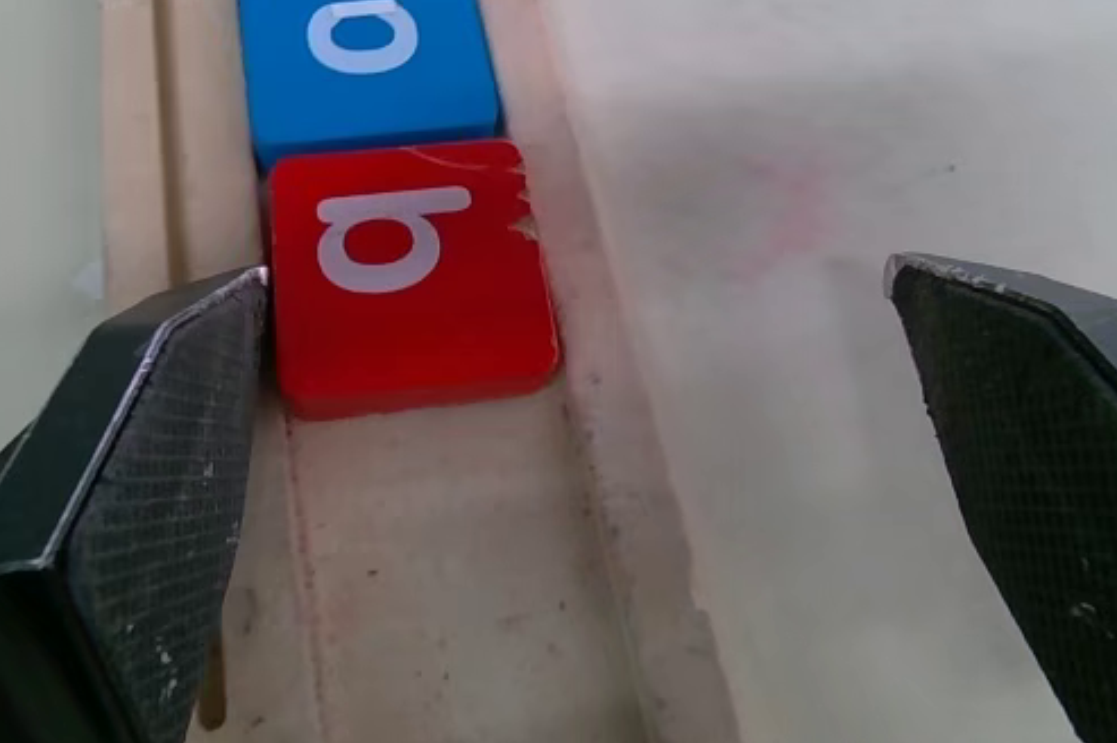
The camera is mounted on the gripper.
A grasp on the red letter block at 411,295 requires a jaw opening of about 0.030 m.
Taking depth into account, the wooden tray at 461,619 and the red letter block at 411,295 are 0.035 m apart.
